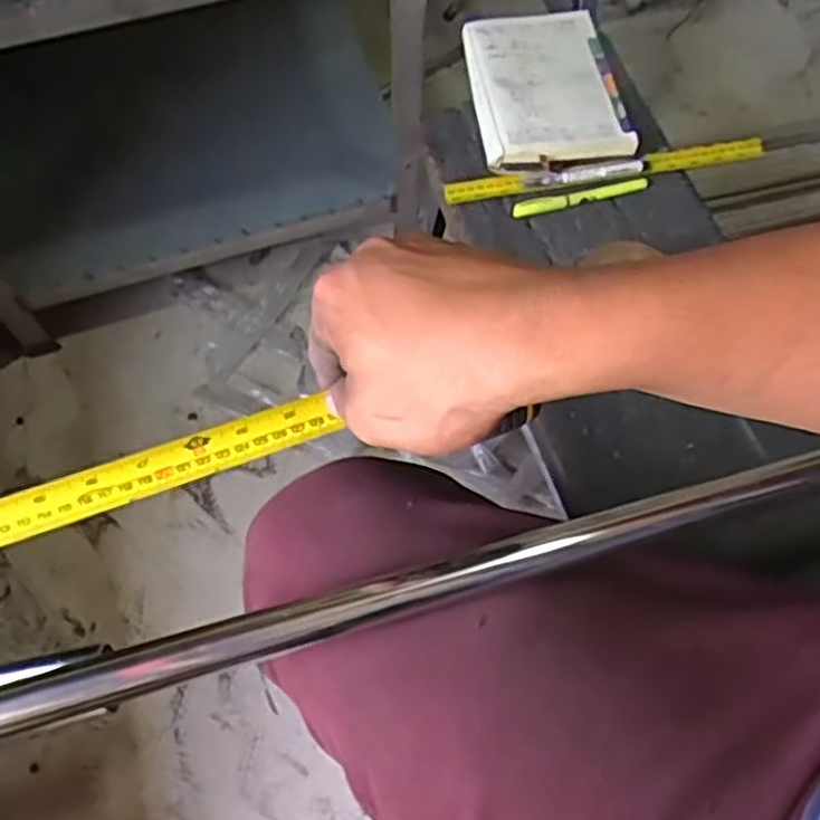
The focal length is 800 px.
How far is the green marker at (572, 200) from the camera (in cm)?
81.0
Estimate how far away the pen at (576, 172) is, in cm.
81.9
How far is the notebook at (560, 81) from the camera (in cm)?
86.1
